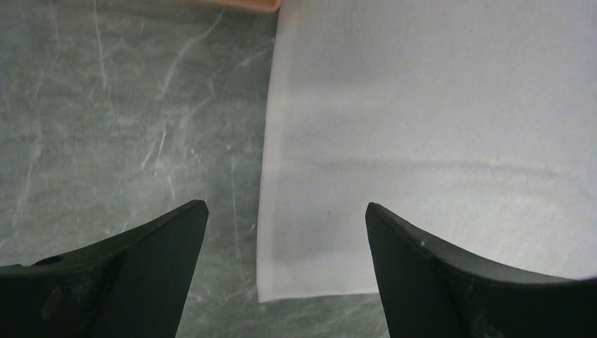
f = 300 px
Query: How far does the camera sit from the surface at (387, 94) (inches)?
Result: Roughly 9.4 inches.
Query: camera to the surface at (72, 211) distance pls
Report lengths in inches.
Result: Roughly 9.0 inches.
Query: Which is more close to camera, the surface at (90, 150) or the surface at (232, 297)?
Result: The surface at (90, 150).
Query: Tell me the distance between the surface at (72, 211) and the surface at (139, 203). Report lengths in inches.
Result: Roughly 1.9 inches.
Query: Please report the distance between the lens and the surface at (555, 225). Report lengths in inches.
Result: Roughly 13.6 inches.
Query: What is the depth value of the surface at (95, 233) (inches)?
Result: Roughly 9.4 inches.
Query: What's the range from the camera to the surface at (139, 203) (inches)?
Result: Roughly 9.3 inches.
Query: Estimate the real-world distance between the surface at (232, 297) and the surface at (90, 150). Report lengths in inches.
Result: Roughly 7.1 inches.
